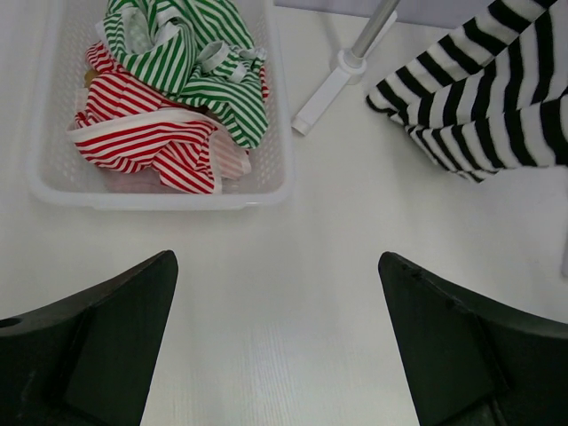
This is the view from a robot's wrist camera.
(1) Let me know whether pixel (531, 398) is farther from the camera than 4 cm. Write 1 for yes and 0 for no.
Solution: 1
(2) What's the length of the vector from pixel (81, 296) to pixel (166, 286)? Use cm. Round it.
Solution: 4
(3) Quick one: depth of pixel (252, 48)? Use cm. Round it.
Solution: 45
(4) Which one's nearer, pixel (516, 27) or pixel (505, 407)?
Solution: pixel (505, 407)
(5) Please tell me the depth of pixel (375, 35) as seen from the camera. Use cm. Round it.
Solution: 53
(6) Work out whether pixel (166, 286) or pixel (81, 296) is the more distant one.
Solution: pixel (166, 286)
(7) Based on this photo, what's the distance between pixel (505, 407) and pixel (531, 398)? Use cm. Round it.
Solution: 1
